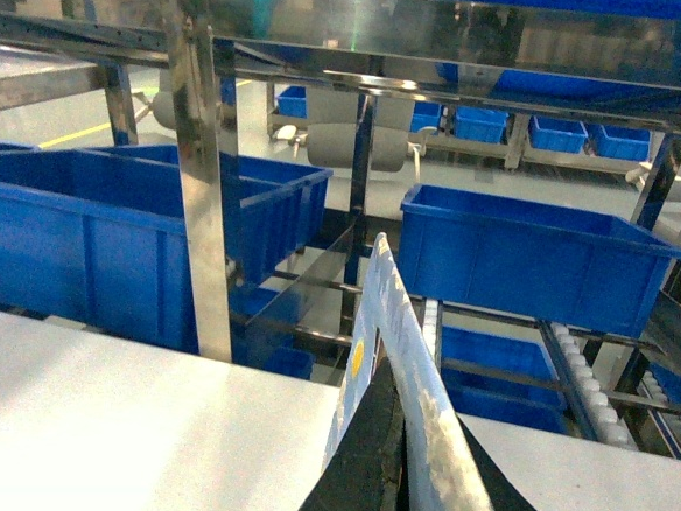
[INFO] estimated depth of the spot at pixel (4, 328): 52.2 cm
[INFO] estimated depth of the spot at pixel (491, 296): 84.1 cm
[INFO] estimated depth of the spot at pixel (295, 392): 46.1 cm
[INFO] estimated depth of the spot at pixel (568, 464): 40.3 cm
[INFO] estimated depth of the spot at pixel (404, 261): 86.2 cm
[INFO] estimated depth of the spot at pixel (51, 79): 106.0 cm
